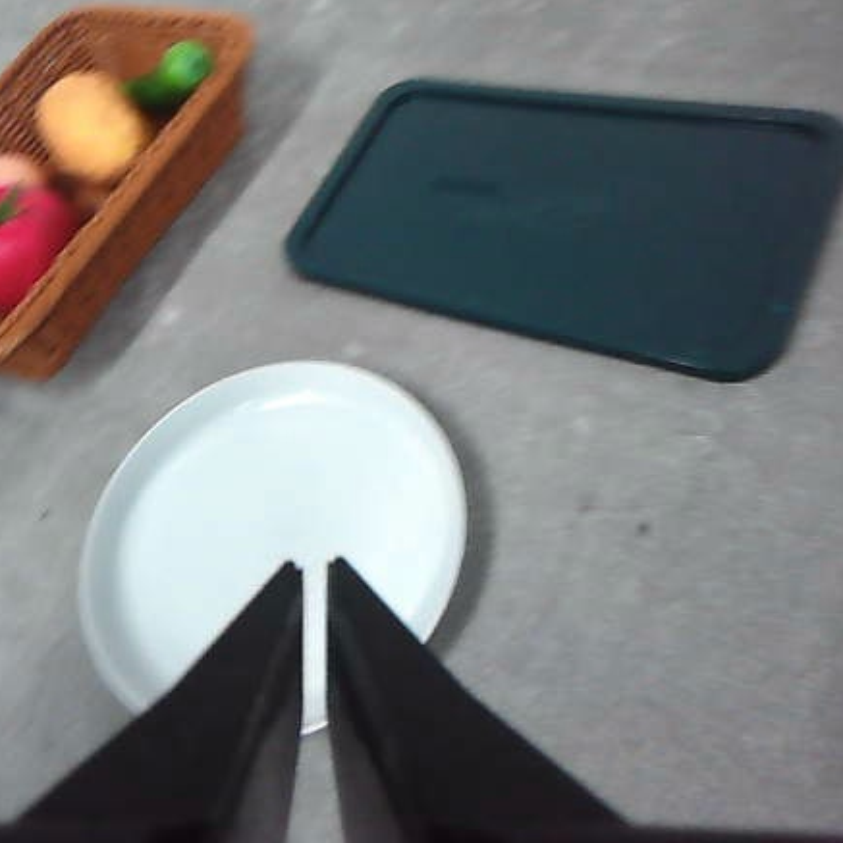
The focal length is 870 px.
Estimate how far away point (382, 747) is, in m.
0.077
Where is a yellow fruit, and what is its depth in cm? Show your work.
Location: (91, 130)
Edges: (55, 161), (122, 94)
Span in the image = sqrt((122 - 55)**2 + (161 - 94)**2) = 95 px
Real span ~ 6.2 cm
Distance from the camera = focal length * real span / span in the image = 870 * 6.2 / 95 = 56.8 cm
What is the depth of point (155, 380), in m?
0.499
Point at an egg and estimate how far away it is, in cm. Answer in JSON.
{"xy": [22, 170], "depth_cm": 58.1}
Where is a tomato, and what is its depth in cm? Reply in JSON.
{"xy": [6, 236], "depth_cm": 50.6}
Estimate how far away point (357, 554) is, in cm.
39.1
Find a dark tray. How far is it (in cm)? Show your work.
Location: (635, 228)
Edges: (348, 146), (815, 257)
Span in the image = sqrt((815 - 348)**2 + (257 - 146)**2) = 480 px
Real span ~ 26.5 cm
Distance from the camera = focal length * real span / span in the image = 870 * 26.5 / 480 = 48.0 cm
